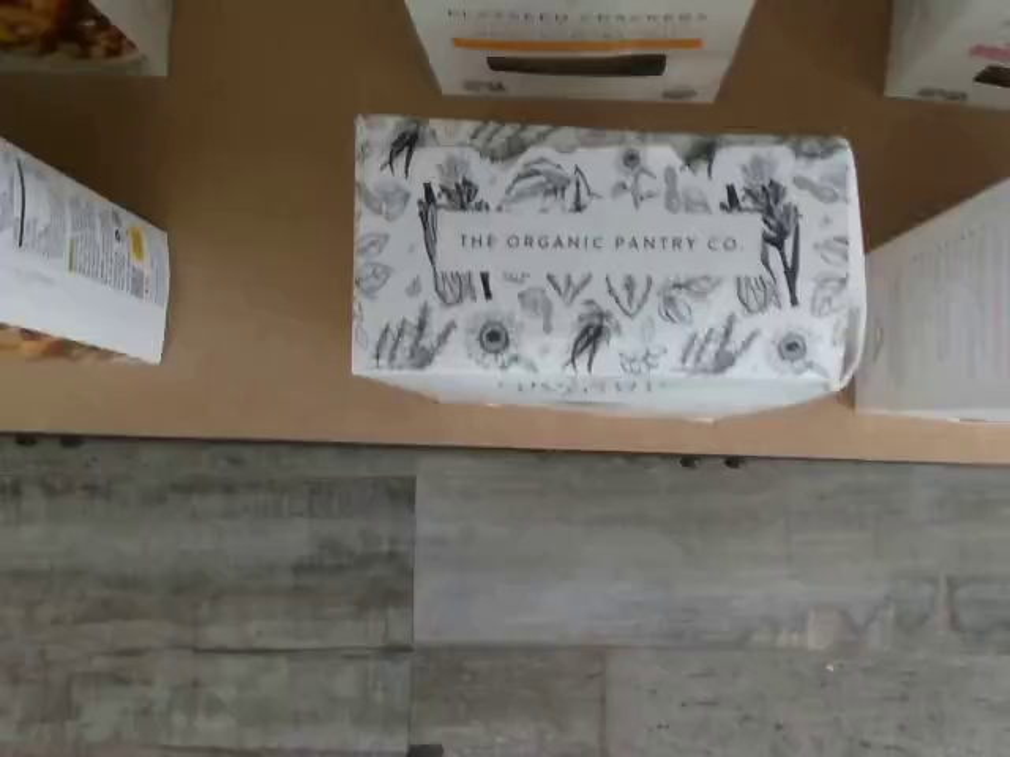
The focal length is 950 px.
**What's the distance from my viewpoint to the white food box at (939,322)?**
Judging by eye, the white food box at (939,322) is 31.4 centimetres from the camera.

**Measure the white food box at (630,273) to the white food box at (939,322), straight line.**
distance from the white food box at (630,273) to the white food box at (939,322) is roughly 14.3 centimetres

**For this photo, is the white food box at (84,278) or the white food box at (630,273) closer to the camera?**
Depth-wise, of the white food box at (84,278) and the white food box at (630,273), the nearer is the white food box at (630,273).

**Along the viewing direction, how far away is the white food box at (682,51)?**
The distance from the camera to the white food box at (682,51) is 36.0 centimetres.

